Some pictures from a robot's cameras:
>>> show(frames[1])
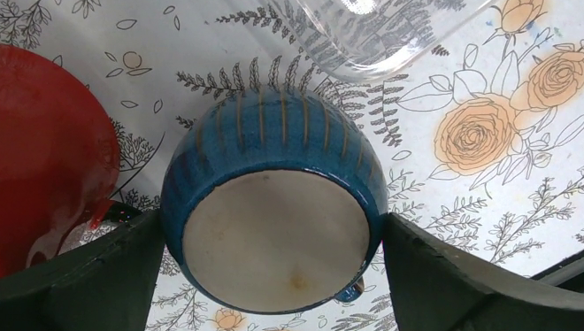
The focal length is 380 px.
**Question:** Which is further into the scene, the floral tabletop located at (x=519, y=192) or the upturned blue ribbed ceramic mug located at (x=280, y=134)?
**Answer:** The floral tabletop

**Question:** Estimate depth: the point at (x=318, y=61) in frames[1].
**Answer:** Roughly 6.4 in

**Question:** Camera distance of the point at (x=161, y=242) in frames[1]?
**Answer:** Roughly 5.4 in

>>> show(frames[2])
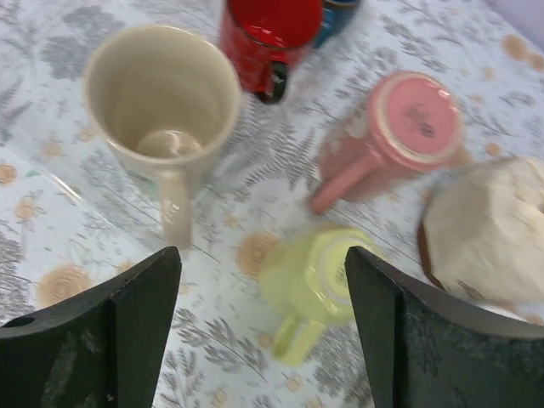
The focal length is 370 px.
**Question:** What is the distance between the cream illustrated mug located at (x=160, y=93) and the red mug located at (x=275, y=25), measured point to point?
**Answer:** Roughly 6.3 in

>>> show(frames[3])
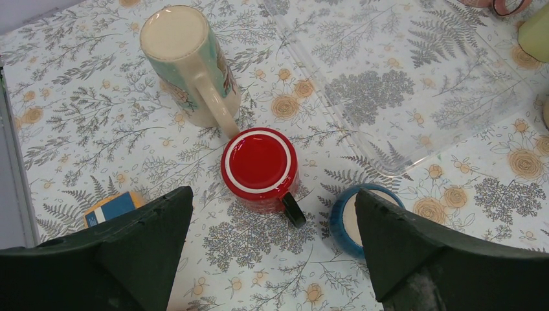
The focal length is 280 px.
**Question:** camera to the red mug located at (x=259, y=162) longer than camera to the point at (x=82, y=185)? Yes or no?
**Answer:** No

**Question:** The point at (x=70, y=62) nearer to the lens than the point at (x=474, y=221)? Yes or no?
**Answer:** No

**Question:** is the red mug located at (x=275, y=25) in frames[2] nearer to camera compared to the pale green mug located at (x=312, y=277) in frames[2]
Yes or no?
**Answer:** No

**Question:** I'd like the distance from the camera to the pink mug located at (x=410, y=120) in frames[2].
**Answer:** Roughly 11.5 in

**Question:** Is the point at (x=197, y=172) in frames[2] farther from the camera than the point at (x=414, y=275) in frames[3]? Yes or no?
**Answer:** Yes

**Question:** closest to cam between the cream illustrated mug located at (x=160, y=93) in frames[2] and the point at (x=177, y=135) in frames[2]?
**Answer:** The cream illustrated mug located at (x=160, y=93) in frames[2]

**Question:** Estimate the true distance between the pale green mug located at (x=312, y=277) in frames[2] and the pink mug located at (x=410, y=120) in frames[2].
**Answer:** Roughly 5.8 in

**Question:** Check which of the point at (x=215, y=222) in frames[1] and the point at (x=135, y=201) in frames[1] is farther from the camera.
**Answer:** The point at (x=135, y=201) in frames[1]

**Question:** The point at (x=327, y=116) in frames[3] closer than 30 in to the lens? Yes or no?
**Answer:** Yes

